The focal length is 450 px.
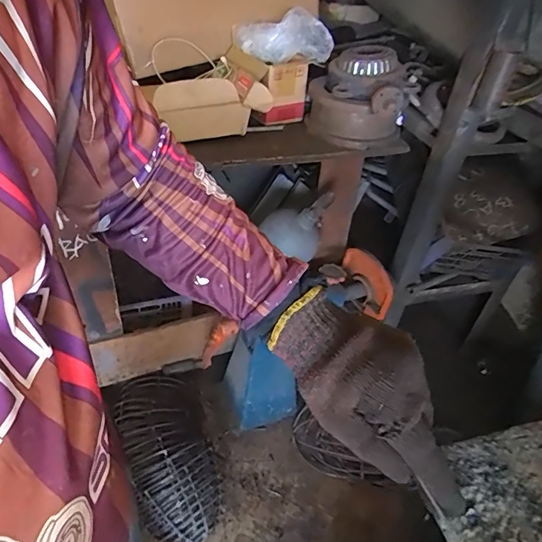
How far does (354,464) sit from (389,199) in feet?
2.572

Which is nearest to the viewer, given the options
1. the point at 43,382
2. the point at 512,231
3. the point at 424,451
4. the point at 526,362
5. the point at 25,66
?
the point at 25,66

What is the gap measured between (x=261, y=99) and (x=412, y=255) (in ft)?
1.910

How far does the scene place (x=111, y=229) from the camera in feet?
1.204

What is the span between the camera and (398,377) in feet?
1.106

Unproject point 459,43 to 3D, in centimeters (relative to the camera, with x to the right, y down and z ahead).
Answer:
(43.9, -54.3, 108.8)

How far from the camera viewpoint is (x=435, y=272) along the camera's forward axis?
130.0cm

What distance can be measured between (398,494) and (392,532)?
0.086 metres

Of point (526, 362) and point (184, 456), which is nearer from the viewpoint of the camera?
point (184, 456)

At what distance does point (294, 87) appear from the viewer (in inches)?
42.22

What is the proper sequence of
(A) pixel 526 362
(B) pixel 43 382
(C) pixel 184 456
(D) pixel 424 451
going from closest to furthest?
(B) pixel 43 382
(D) pixel 424 451
(C) pixel 184 456
(A) pixel 526 362

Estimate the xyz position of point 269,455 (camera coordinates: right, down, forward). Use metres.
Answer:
(-0.013, 0.498, 1.281)

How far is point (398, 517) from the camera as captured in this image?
3.863ft

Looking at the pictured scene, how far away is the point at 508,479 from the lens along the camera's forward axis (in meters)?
0.359

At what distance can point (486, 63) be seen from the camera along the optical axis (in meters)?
0.879

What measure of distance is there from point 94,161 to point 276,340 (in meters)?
0.196

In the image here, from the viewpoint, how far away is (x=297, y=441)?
1.312 meters

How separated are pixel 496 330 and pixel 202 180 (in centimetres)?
146.7

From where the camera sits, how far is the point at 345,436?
13.87 inches

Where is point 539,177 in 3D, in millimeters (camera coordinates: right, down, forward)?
(639, -231, 1160)

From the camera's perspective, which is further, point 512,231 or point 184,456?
point 512,231

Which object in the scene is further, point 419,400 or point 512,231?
point 512,231

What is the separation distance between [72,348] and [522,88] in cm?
124.0
